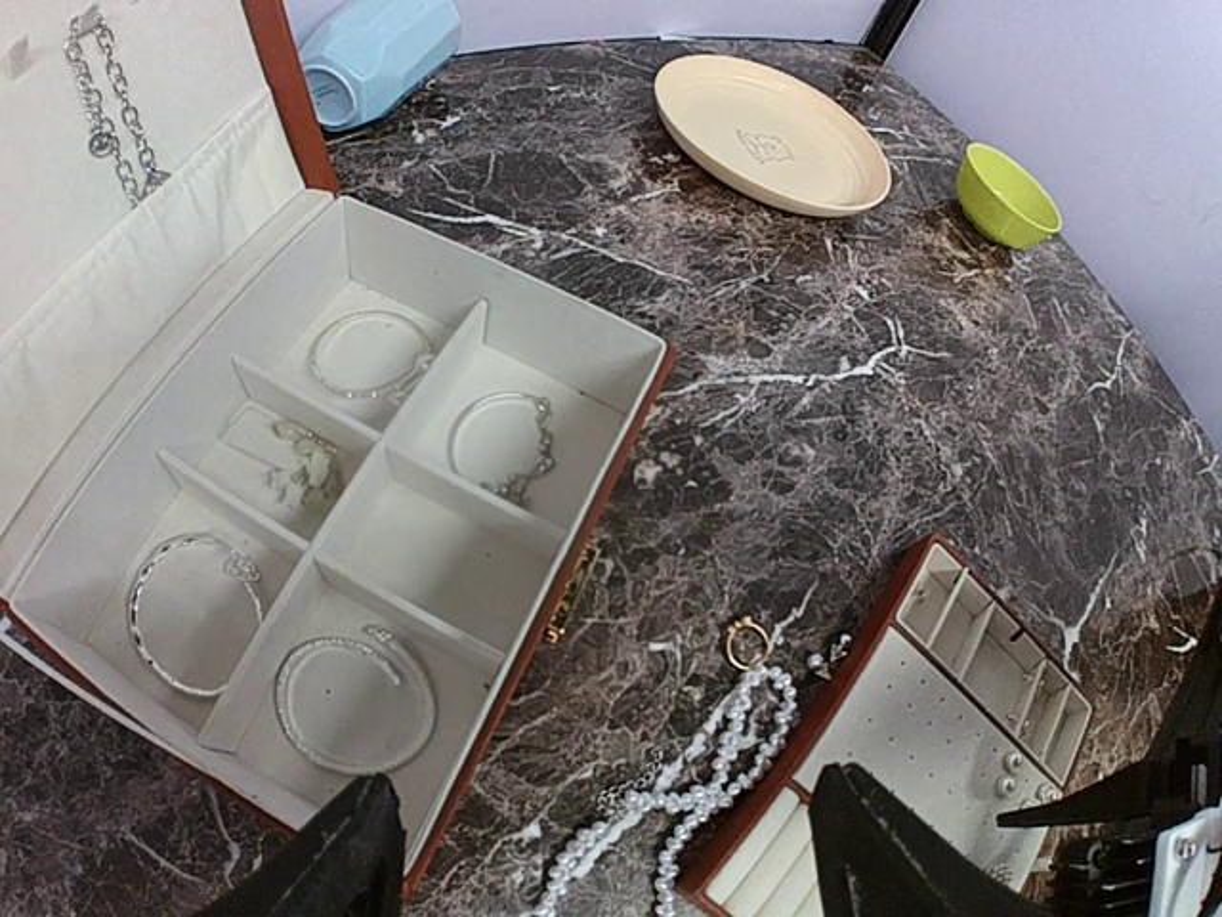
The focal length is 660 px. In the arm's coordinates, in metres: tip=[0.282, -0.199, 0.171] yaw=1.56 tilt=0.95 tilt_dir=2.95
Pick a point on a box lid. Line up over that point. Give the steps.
Box lid: at (100, 272)
Going straight down, the gripper lands at: (506, 798)
Gap right in the image ≈ -0.170 m
Gap up in the image ≈ 0.151 m
Image right, in the arm's axes = (cos(yaw), sin(yaw)) = (cos(1.56), sin(1.56)) = (0.011, 1.000)
Image up, in the arm's axes = (-sin(yaw), cos(yaw)) = (-1.000, 0.011)
Move = gap right * image right + gap up * image up = -0.170 * (0.011, 1.000) + 0.151 * (-1.000, 0.011) = (-0.153, -0.168) m
New position = tip + move = (0.282, -0.199) + (-0.153, -0.168) = (0.129, -0.367) m
Length of the move = sqrt((-0.153)^2 + (-0.168)^2) = 0.227 m
Lined up before moving (within 0.02 m)? 0.227 >= 0.02, so no
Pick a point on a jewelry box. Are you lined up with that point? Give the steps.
Jewelry box: at (944, 702)
Going straight down, the gripper lands at: (506, 798)
Gap right in the image ≈ 0.197 m
Gap up in the image ≈ 0.030 m
Image right, in the arm's axes = (cos(yaw), sin(yaw)) = (cos(1.56), sin(1.56)) = (0.011, 1.000)
Image up, in the arm's axes = (-sin(yaw), cos(yaw)) = (-1.000, 0.011)
Move = gap right * image right + gap up * image up = 0.197 * (0.011, 1.000) + 0.030 * (-1.000, 0.011) = (-0.028, 0.197) m
New position = tip + move = (0.282, -0.199) + (-0.028, 0.197) = (0.254, -0.002) m
Length of the move = sqrt((-0.028)^2 + 0.197^2) = 0.199 m
Lined up (within 0.02 m)? 0.199 >= 0.02, so no
